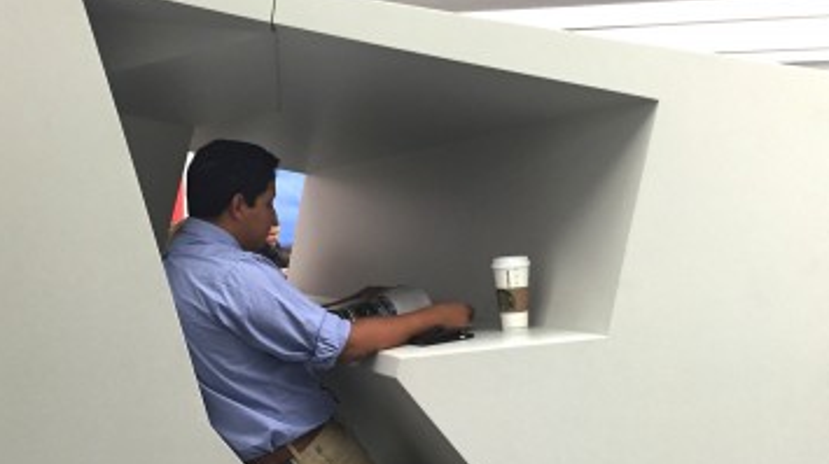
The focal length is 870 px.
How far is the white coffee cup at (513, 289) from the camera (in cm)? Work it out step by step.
Edges: (511, 256), (511, 332)
Real span ≈ 16.8 cm
Span in the image = 332 − 256 = 76 px
Depth = focal length × real span / span in the image = 870 × 16.8 / 76 = 192.3 cm
